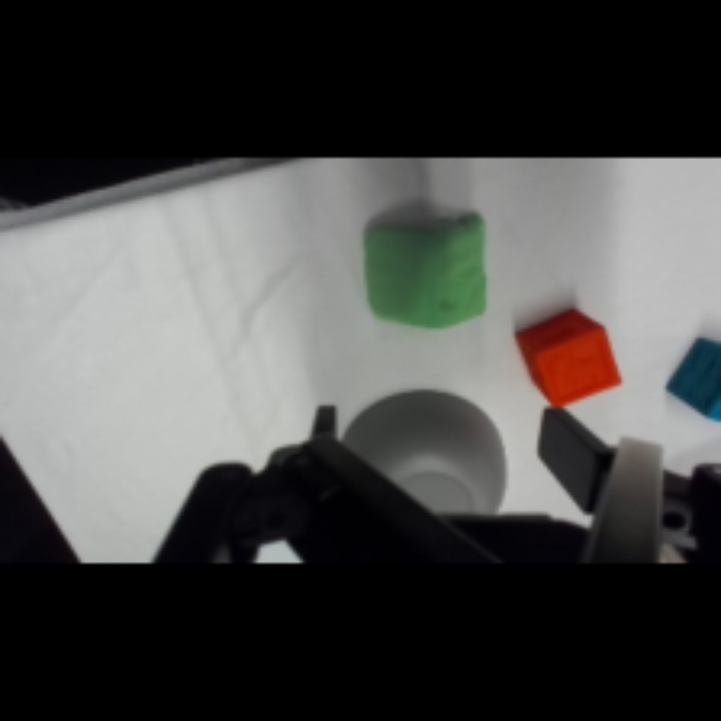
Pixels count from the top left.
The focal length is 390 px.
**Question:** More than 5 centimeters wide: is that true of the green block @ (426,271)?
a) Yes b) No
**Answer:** a) Yes

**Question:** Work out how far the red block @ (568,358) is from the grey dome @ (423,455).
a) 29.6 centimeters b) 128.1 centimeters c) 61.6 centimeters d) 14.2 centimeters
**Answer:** d) 14.2 centimeters

